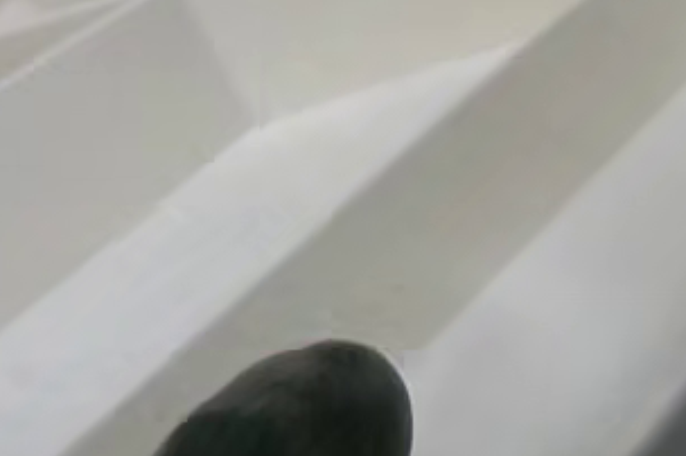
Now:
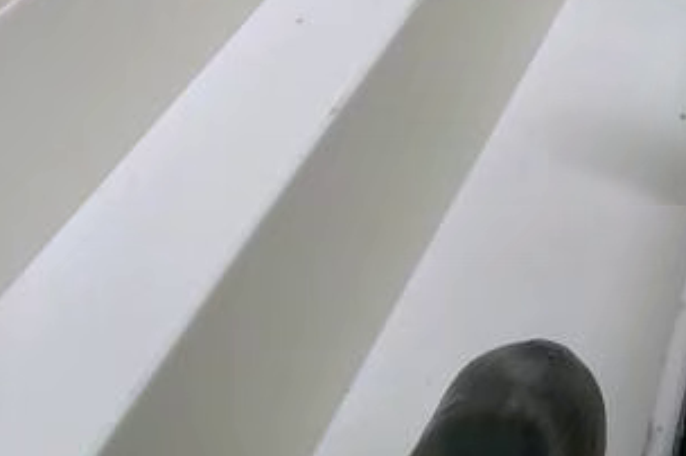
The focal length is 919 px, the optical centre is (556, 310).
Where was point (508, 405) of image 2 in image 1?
on the gripper
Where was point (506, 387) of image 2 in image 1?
on the gripper
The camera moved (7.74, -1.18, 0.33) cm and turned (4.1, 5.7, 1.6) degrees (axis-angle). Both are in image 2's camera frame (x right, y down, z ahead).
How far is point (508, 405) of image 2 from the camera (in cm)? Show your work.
Match in image 1: it moves with the camera, so can't triangulate
Estimated depth ≈ 7.8 cm
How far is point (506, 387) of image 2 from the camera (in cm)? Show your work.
Match in image 1: it moves with the camera, so can't triangulate
Estimated depth ≈ 8.1 cm
